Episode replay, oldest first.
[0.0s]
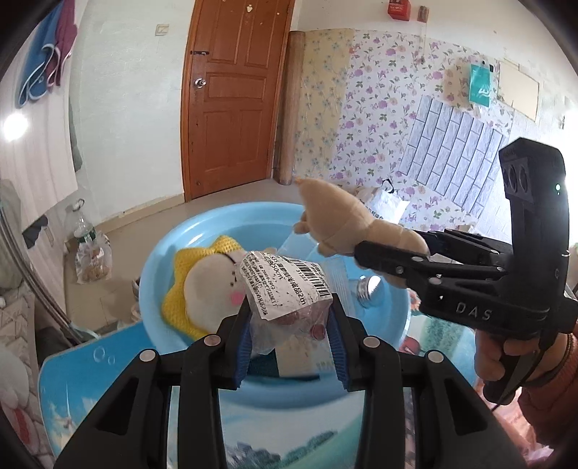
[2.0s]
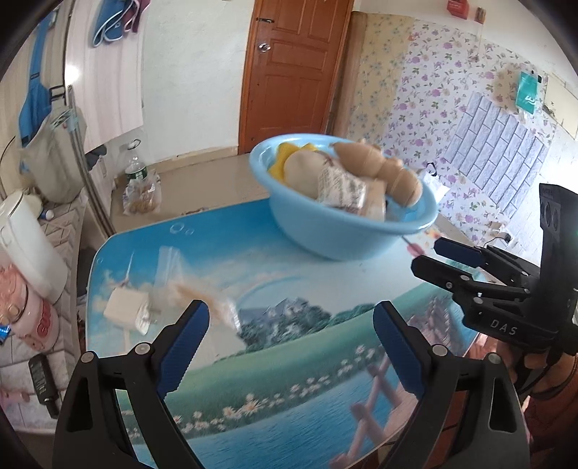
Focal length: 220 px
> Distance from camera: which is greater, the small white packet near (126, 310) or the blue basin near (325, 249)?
blue basin
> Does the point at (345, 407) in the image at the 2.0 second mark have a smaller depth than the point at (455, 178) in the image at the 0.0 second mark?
yes
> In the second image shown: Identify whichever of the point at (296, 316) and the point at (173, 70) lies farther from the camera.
point at (173, 70)
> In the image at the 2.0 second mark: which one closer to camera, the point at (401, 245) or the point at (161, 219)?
point at (401, 245)
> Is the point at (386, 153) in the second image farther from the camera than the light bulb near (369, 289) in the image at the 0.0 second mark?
yes
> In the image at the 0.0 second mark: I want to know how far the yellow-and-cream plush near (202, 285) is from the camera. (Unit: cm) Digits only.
15.6
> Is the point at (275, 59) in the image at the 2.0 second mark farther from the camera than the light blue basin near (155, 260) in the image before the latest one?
yes
